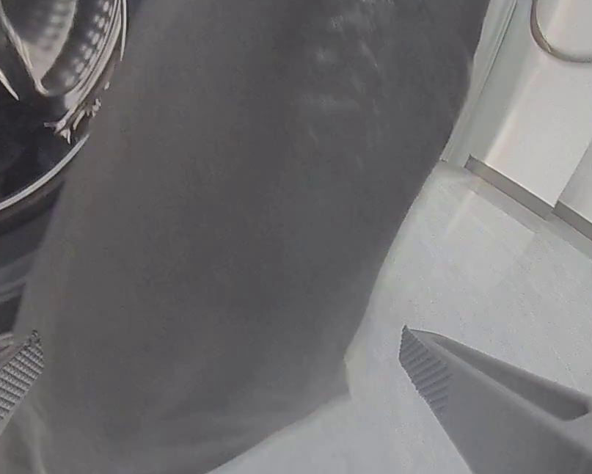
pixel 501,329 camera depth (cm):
105.2
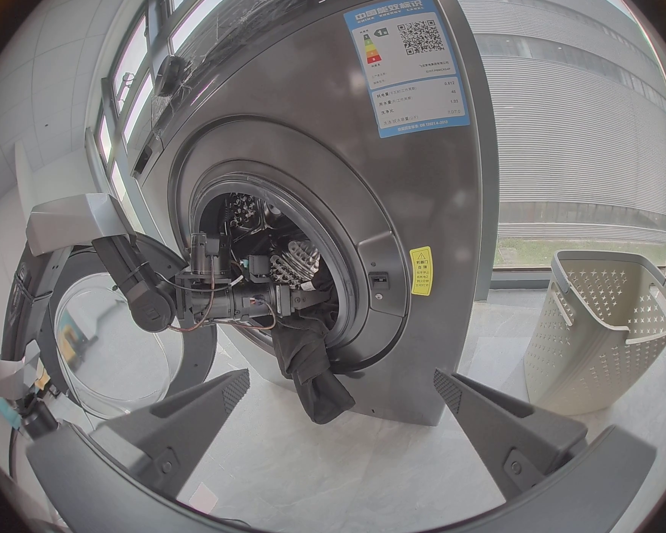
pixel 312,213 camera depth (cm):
20.0
